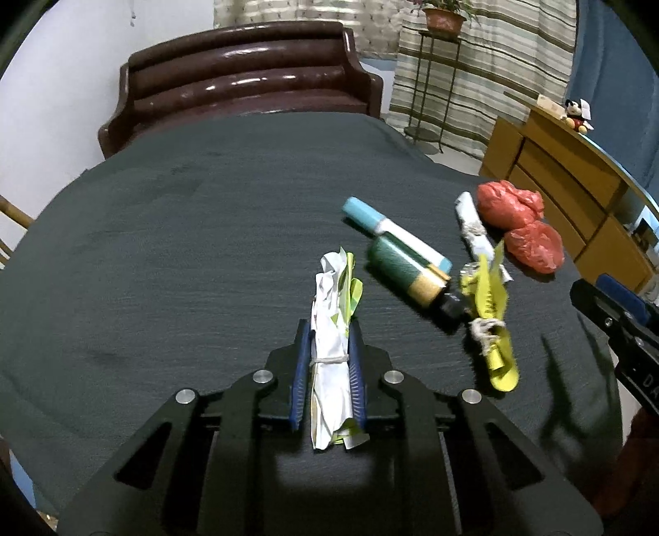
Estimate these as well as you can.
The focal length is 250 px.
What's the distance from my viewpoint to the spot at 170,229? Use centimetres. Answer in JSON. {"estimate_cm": 18}
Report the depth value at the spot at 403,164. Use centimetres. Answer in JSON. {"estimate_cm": 27}
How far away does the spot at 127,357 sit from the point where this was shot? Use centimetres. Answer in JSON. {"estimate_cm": 11}
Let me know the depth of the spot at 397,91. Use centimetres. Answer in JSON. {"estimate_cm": 169}
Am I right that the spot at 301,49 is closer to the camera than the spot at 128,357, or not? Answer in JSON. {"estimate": false}
